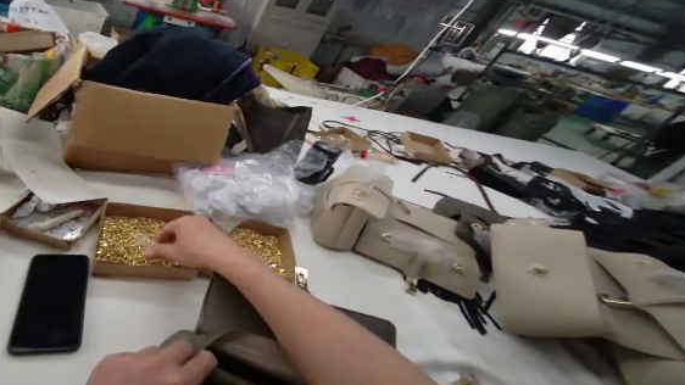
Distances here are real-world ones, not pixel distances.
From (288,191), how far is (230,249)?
29.7 centimetres

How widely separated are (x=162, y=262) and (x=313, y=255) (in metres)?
0.30

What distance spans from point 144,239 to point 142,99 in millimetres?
325

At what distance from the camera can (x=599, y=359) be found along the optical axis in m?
0.98

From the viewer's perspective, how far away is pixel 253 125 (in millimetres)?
854

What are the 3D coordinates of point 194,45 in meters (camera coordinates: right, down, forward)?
(-0.259, -0.363, 0.636)

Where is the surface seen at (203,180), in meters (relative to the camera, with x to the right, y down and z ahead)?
(-0.259, -0.023, 0.713)

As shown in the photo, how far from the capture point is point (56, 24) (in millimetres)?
940

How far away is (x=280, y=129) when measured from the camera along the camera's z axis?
2.831 feet

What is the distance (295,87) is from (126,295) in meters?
1.62

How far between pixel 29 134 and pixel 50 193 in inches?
10.00

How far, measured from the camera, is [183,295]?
0.58 metres

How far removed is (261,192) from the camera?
28.68 inches

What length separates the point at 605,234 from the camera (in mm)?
1314

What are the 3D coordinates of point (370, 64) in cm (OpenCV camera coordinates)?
(41.2, -237.3, 557.8)

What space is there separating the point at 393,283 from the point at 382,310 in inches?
3.21

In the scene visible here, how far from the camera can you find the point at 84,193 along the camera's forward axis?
1.948 ft

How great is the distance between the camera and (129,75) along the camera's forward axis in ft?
2.06
